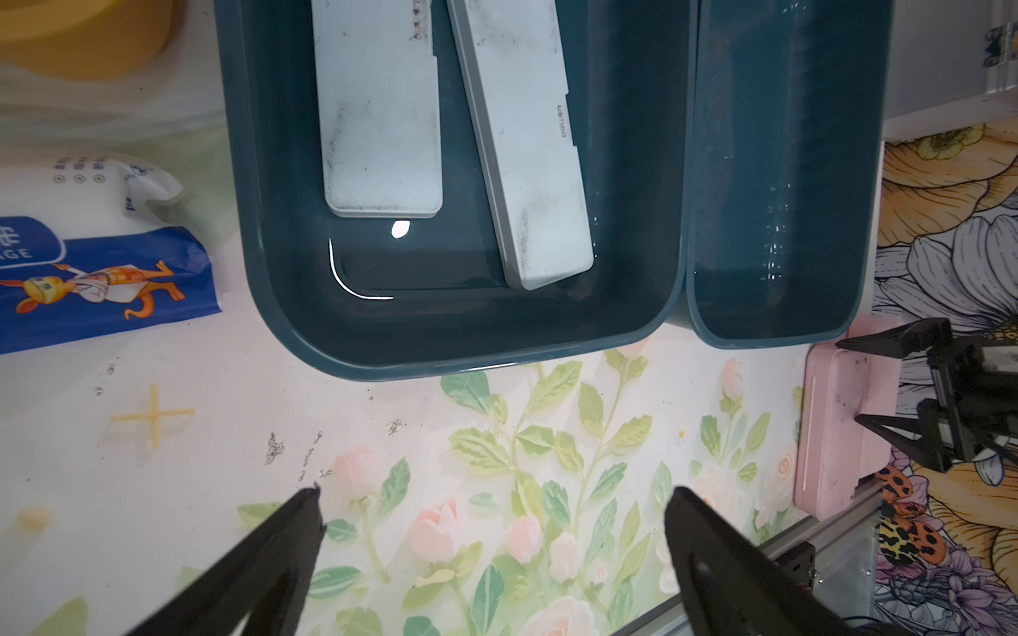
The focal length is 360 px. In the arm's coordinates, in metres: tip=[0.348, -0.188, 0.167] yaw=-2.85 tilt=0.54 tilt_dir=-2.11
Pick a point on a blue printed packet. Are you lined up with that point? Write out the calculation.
Blue printed packet: at (99, 275)
Going straight down, the gripper lands at: (404, 363)
Error right in the image ≈ -0.134 m
Error up in the image ≈ 0.058 m
Image right, in the arm's axes = (cos(yaw), sin(yaw)) = (cos(-2.85), sin(-2.85)) = (-0.958, -0.287)
Image up, in the arm's axes = (-sin(yaw), cos(yaw)) = (0.287, -0.958)
Move = error right × image right + error up × image up = -0.134 × (-0.958, -0.287) + 0.058 × (0.287, -0.958) = (0.145, -0.017) m
Goal = tip + move = (0.348, -0.188) + (0.145, -0.017) = (0.493, -0.205) m
Length of the move = √(0.145² + (-0.017)²) = 0.146 m
Lined up (within 0.02 m)? 0.146 ≥ 0.02, so no
